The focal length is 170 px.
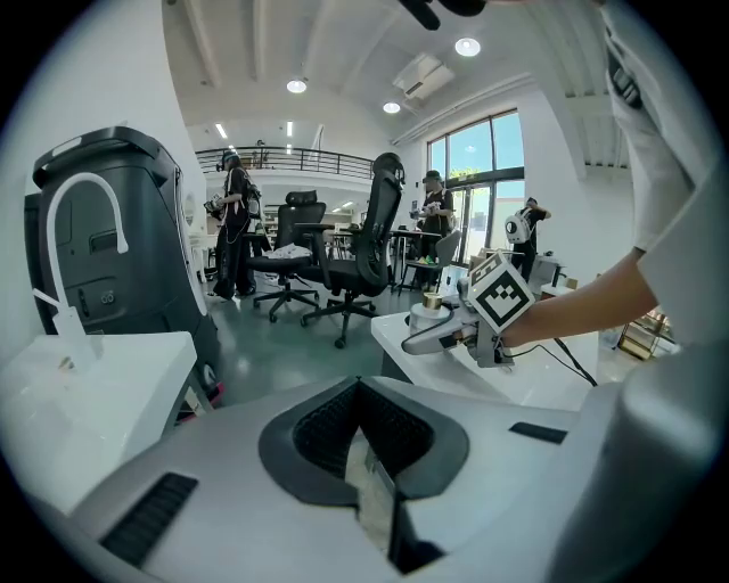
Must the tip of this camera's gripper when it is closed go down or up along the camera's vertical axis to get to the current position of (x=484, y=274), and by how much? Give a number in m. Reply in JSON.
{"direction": "up", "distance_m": 0.074}

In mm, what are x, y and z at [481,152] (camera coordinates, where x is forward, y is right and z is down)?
(3277, 3254, -3725)

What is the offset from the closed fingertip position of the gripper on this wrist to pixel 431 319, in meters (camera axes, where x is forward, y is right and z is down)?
(0.140, 0.101, -0.009)

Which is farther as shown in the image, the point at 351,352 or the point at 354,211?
the point at 354,211

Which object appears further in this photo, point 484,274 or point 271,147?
point 271,147

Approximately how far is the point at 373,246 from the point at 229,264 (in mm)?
1489

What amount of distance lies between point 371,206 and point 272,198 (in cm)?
620.1

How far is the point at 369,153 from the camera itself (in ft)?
16.749

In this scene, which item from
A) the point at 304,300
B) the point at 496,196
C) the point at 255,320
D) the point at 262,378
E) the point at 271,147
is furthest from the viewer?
the point at 271,147

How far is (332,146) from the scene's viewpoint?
4764 mm

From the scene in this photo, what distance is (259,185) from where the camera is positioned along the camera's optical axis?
4.158m

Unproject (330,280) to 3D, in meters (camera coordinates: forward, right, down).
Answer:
(0.987, -0.167, -0.058)

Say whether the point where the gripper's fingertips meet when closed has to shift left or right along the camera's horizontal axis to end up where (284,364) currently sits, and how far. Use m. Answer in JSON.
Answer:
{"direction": "left", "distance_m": 0.423}

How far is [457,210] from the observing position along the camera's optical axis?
14.471 feet

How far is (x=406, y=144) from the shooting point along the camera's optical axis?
497.7 cm

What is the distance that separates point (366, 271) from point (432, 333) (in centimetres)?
71.9

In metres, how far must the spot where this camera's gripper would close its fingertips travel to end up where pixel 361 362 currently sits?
0.906

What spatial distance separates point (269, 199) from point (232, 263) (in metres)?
5.195

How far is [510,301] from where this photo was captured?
0.542 ft

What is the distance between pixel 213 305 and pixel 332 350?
1.347 meters

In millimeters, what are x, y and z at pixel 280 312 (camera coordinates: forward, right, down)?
(1431, -695, 194)

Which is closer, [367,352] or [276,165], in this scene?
[367,352]

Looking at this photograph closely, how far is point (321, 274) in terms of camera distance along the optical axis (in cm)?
97.3

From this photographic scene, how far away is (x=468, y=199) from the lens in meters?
4.033

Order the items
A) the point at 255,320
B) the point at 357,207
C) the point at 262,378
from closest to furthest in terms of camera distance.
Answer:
1. the point at 262,378
2. the point at 255,320
3. the point at 357,207

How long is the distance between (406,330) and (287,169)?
603.1cm

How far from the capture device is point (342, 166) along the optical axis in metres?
5.094
